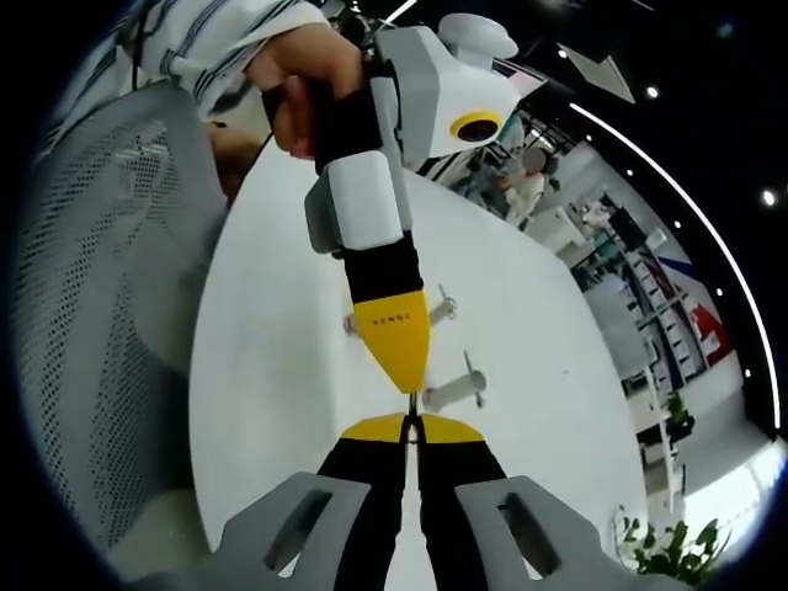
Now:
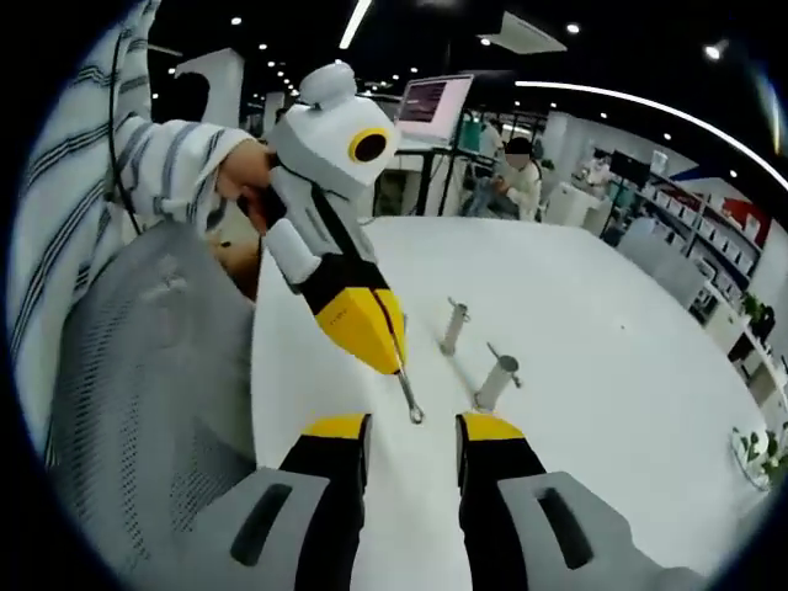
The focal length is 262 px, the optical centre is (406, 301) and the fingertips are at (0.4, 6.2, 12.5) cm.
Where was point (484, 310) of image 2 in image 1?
[468, 312]
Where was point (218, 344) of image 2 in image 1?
[179, 229]
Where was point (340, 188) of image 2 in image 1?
[411, 146]
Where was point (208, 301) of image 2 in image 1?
[184, 183]
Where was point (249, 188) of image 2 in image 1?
[299, 81]
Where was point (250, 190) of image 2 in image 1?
[300, 83]
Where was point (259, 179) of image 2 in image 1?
[334, 74]
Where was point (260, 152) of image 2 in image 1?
[349, 46]
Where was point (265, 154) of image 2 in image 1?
[360, 54]
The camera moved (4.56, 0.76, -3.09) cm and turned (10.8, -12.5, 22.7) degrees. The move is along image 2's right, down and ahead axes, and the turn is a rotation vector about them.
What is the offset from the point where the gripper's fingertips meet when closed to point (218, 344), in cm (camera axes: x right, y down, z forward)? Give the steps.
Match in image 1: (179, 229)
Lens distortion: too large to triangulate
Depth: about 22.1 cm
Right of the camera: about -19.9 cm
Down from the camera: about 4.5 cm
From the fingertips = (right, down, depth) - fingertips = (-19.9, 4.5, 22.1) - (0.4, 6.2, 12.5) = (-20.3, -1.7, 9.6) cm
Would closing now pinch that exact spot? no
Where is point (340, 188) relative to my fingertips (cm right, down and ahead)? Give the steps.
Match in image 1: (411, 146)
Lens distortion: noticeable, but triangulation still works here
Without the rotation = (411, 146) rotated by (-10.8, 12.5, -22.7) degrees = (418, 204)
Parallax in x = 418 - 340 = 78 px
Pixels from centre = 418 - 406 = 12 px
Depth = (focal length * move right - pixels from centre * move ahead) / parallax = (262 * 4.56 - 12 * (-3.09)) / 78 = (1194.72 - (-37.08)) / 78 = 1231.8 / 78 = 15.8 cm
Right of the camera: about -4.4 cm
Down from the camera: about -7.4 cm
From the fingertips = (right, down, depth) - fingertips = (-4.4, -7.4, 15.8) - (0.4, 6.2, 12.5) = (-4.8, -13.6, 3.3) cm
Would closing now pinch that exact spot? no
